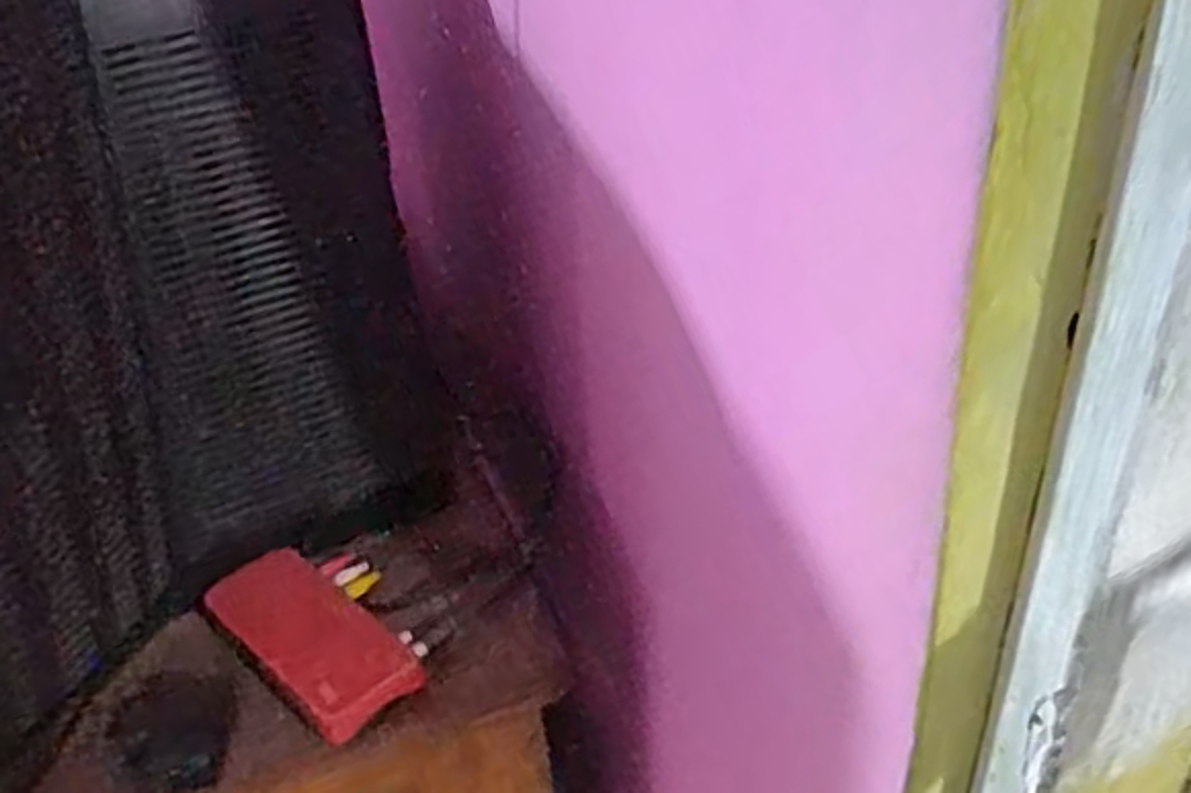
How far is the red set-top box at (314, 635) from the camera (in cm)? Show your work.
Edges: (243, 565), (384, 711)
Actual size ≈ 13.0 cm
Apparent size = √((384 - 243)² + (711 - 565)²) = 203 px
Focal length ≈ 1150 px
Distance = focal length × actual size / apparent size = 1150 × 13.0 / 203 = 73.6 cm
